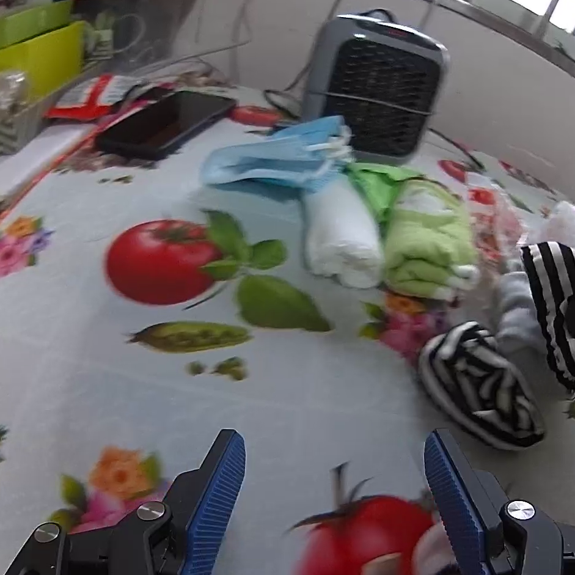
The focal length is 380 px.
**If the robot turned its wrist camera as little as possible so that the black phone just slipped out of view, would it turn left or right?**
right

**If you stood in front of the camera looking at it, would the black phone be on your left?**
no

